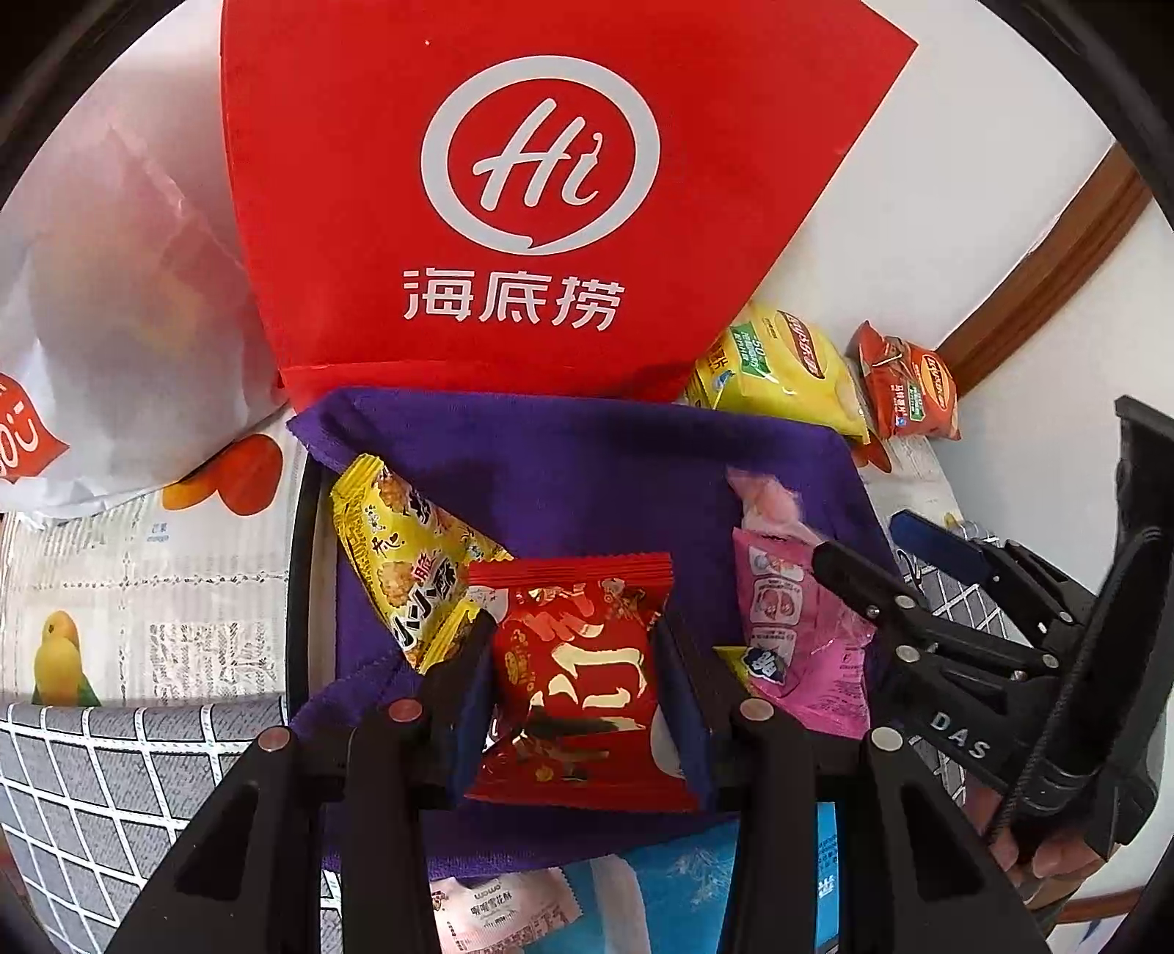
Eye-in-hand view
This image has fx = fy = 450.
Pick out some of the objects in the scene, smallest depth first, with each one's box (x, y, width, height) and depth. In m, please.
small red snack package: [467, 553, 231, 259]; 0.088 m
yellow snack bag: [331, 455, 180, 216]; 0.157 m
pink snack bag: [730, 471, 145, 268]; 0.173 m
purple cloth: [289, 388, 604, 490]; 0.236 m
yellow plastic package: [686, 301, 182, 142]; 0.282 m
small red snack package: [854, 322, 107, 118]; 0.361 m

